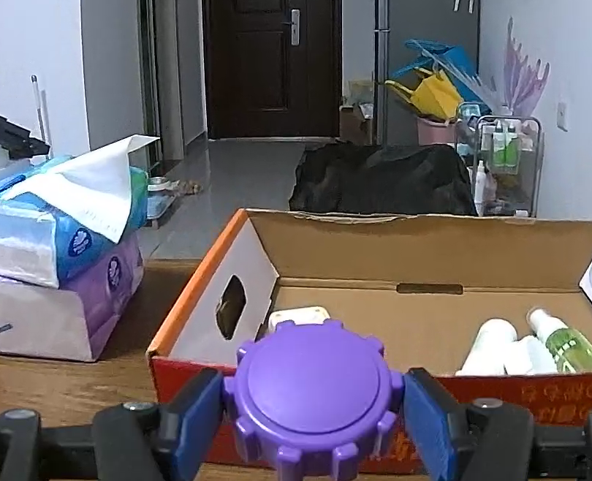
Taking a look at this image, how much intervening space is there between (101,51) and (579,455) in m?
2.975

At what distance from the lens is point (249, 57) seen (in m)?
4.437

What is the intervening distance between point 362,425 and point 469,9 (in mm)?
2957

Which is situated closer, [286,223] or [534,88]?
[286,223]

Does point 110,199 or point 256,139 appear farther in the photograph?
point 256,139

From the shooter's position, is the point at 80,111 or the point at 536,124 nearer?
the point at 536,124

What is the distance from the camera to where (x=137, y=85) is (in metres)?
3.241

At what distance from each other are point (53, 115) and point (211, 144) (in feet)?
6.610

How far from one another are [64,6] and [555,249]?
258.1 cm

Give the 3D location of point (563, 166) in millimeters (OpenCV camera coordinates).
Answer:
(883, -249, 1649)

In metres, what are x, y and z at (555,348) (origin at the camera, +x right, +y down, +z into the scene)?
(0.172, 0.072, 0.331)

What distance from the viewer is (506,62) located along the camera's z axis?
2.214 metres

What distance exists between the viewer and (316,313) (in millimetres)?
372

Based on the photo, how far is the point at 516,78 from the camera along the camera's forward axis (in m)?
2.093

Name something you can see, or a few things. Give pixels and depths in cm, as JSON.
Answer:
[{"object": "open red cardboard box", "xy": [549, 395], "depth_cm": 23.7}, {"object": "purple ridged lid", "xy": [311, 403], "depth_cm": 14.0}, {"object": "brown table stand tissue packs", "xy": [55, 271], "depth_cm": 34.1}, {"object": "green spray bottle", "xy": [567, 341], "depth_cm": 32.8}]

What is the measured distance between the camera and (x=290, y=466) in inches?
5.12

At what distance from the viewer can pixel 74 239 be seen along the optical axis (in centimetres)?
34.9

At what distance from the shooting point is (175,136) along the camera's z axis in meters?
3.819
